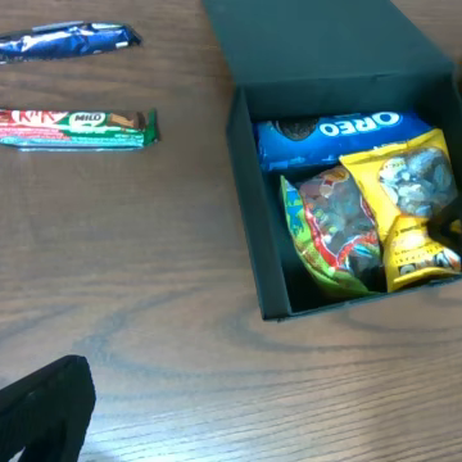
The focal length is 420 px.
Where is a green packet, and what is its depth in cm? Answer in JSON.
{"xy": [30, 130], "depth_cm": 32.9}
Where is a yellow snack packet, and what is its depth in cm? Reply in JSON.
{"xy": [401, 172], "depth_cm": 36.0}
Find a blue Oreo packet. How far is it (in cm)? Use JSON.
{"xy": [298, 141], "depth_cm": 35.9}
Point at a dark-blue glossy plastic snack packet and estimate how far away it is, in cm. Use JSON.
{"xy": [62, 40], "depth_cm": 35.3}
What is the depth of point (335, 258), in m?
0.349
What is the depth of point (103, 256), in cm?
34.5
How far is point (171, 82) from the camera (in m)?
0.391
